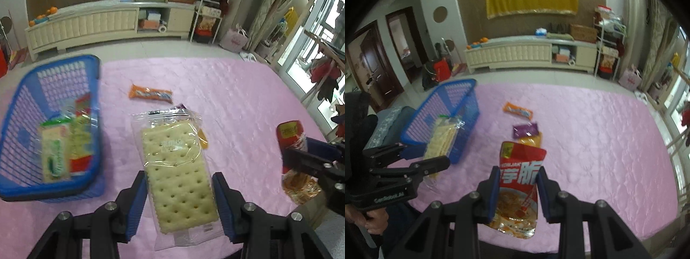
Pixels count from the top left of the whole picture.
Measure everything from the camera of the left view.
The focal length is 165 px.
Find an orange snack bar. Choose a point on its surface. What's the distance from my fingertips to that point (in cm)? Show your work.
Where the fingertips would meet: pixel (178, 174), depth ~ 13.1 cm
Orange snack bar: pixel (150, 93), depth ~ 38.7 cm
Ahead = object depth - fingertip depth = 38.7 - 13.1 = 25.6 cm
Right of the fingertips ~ -6.9 cm
Down from the fingertips ~ -12.6 cm
Straight-line distance = sqrt(ahead**2 + right**2 + down**2) = sqrt(25.6**2 + (-6.9)**2 + (-12.6)**2) = 29.4 cm
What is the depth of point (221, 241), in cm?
23.9
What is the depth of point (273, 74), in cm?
66.1
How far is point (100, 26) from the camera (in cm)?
116.0
